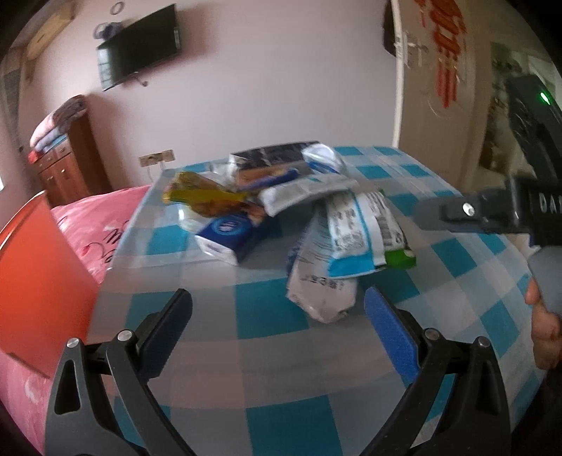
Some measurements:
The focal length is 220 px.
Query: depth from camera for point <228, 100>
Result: Somewhere near 1.202 m.
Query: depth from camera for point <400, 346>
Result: Somewhere near 0.062 m.
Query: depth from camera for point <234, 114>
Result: Somewhere near 1.263 m.
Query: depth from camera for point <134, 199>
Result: Somewhere near 0.567 m.
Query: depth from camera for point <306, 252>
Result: Somewhere near 0.171 m.
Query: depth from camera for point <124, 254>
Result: Somewhere near 0.217 m.
